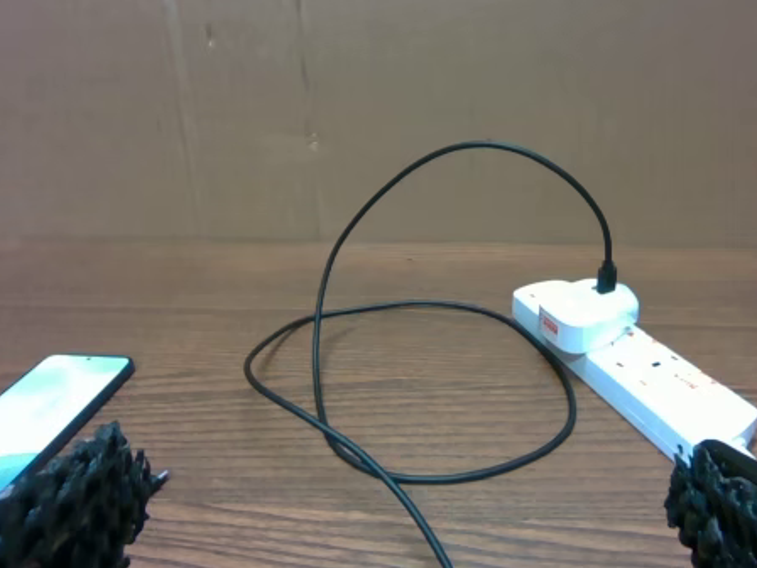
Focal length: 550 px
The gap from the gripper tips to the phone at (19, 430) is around 37.9 cm.
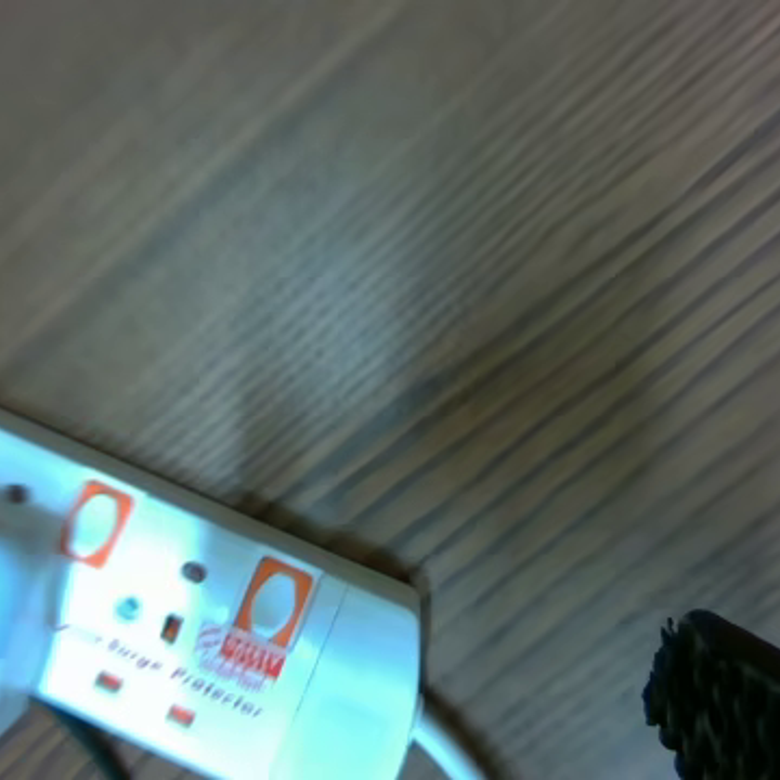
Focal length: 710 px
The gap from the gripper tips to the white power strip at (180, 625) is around 10.8 cm.
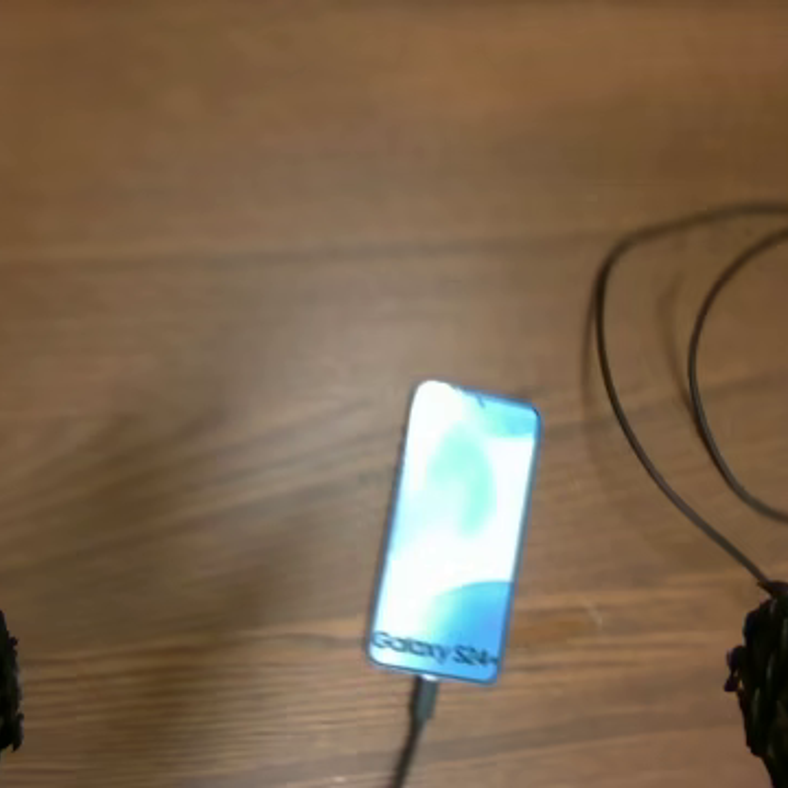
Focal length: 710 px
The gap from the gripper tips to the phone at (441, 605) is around 31.1 cm.
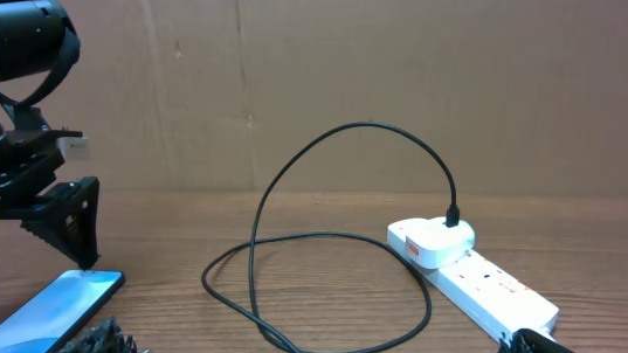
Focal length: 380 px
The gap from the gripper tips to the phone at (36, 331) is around 37.2 cm.
